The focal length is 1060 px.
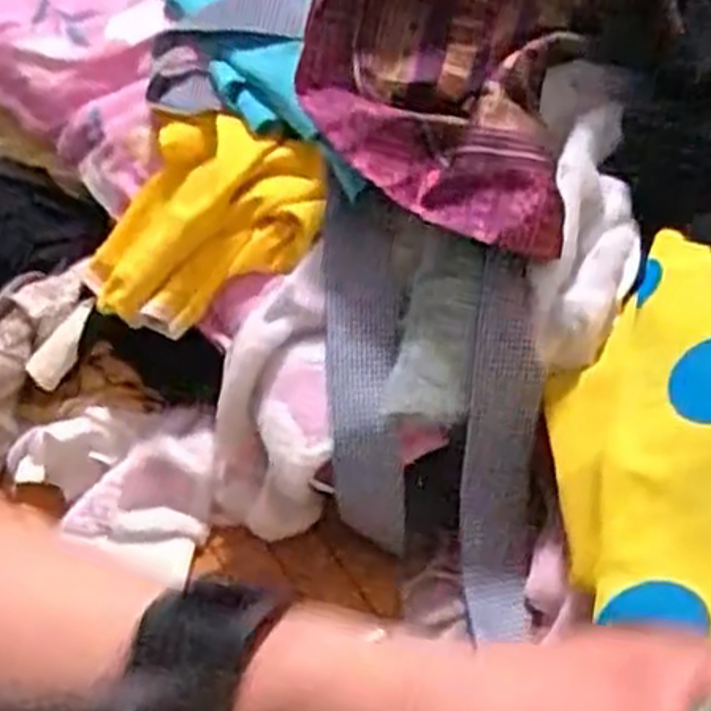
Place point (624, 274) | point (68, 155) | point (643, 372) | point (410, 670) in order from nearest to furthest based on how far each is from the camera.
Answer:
point (410, 670)
point (643, 372)
point (624, 274)
point (68, 155)

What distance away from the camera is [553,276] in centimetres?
64.9

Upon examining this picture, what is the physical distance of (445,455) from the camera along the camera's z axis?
2.169ft

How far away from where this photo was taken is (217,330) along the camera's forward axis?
2.423 ft

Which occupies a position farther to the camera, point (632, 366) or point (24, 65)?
point (24, 65)

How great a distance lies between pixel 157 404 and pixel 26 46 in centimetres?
32.8

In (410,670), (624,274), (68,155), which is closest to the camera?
(410,670)

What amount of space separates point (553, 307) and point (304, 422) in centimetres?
17.2

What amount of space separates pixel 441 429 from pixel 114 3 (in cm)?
46.0

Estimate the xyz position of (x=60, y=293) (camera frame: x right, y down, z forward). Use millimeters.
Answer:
(-219, -47, 810)

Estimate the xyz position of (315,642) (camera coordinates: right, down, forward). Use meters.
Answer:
(-0.009, 0.069, 0.256)

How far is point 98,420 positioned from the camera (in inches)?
30.96

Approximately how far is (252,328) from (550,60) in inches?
10.96

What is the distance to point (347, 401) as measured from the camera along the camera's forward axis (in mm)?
665

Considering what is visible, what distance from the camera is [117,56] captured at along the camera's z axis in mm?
834

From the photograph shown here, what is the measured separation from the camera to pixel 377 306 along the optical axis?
671 mm

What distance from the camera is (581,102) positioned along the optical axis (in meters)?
0.77

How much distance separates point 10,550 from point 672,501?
0.41 metres

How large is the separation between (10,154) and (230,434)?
14.50 inches

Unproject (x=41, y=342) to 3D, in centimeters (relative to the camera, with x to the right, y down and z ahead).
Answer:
(-22.9, -1.0, 79.8)

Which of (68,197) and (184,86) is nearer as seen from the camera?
(184,86)

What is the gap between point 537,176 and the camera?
0.62 meters

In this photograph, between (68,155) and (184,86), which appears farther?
(68,155)
